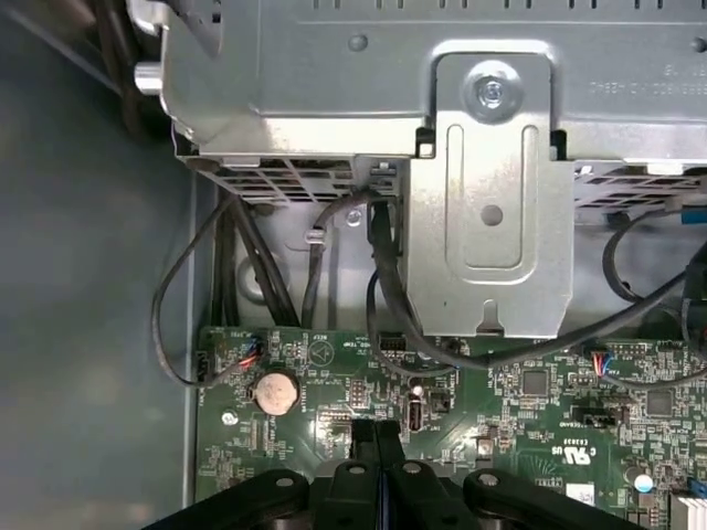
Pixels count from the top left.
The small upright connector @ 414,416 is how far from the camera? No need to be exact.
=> 20 cm.
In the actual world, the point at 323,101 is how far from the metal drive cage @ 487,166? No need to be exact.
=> 5 cm.
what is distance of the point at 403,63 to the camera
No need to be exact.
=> 13 cm.
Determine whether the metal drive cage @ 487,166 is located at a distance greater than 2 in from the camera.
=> Yes.
